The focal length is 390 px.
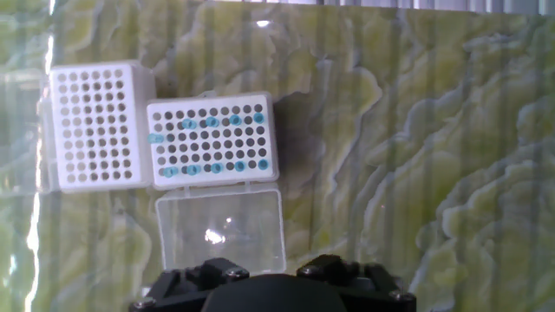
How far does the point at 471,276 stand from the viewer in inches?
16.48

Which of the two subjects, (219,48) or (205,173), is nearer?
(205,173)

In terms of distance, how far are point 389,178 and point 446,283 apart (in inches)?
4.99

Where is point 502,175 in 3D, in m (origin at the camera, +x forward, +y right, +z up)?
(0.417, 0.235, -0.024)

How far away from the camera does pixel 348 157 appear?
41.5 cm

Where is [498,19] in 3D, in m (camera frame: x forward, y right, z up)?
(0.417, 0.231, 0.141)

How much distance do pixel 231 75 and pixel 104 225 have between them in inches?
8.12

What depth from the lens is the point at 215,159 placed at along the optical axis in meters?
0.354

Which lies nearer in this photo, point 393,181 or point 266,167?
point 266,167

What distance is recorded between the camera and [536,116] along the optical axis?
1.369ft

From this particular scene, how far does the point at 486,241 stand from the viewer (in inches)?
16.46

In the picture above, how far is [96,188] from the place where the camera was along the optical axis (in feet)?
1.190

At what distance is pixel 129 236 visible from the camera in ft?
1.358

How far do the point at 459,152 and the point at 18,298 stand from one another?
49.1cm

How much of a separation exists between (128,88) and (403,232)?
1.017 ft

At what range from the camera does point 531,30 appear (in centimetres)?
41.8

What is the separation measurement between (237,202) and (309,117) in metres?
0.118

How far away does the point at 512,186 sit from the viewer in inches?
16.43

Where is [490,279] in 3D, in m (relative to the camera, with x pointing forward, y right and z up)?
(0.419, 0.224, -0.135)

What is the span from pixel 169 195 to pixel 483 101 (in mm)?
340
